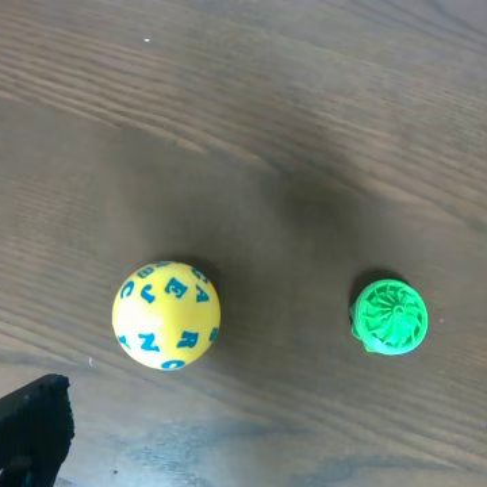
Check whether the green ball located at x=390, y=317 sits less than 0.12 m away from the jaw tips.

Nope

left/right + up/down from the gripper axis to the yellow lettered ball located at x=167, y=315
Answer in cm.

Left by 6.0 cm, down by 7.3 cm

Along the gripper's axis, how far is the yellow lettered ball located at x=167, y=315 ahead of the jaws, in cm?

13.4 cm

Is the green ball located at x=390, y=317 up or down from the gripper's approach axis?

Down

